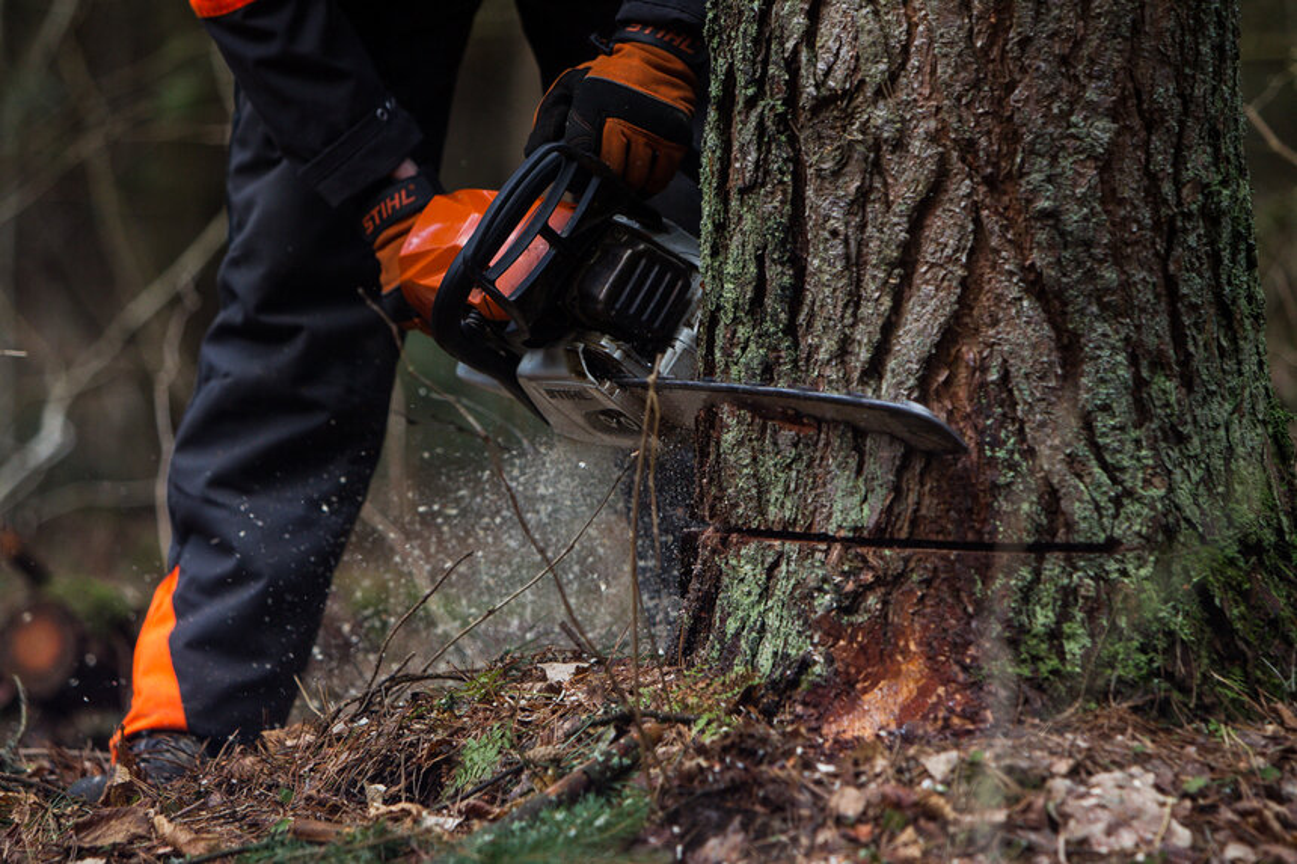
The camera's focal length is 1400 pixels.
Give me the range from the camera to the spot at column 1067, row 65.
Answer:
1.10 metres
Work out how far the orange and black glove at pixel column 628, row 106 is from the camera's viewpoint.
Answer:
1.42 metres
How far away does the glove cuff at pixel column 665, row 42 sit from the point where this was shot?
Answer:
1.47 metres
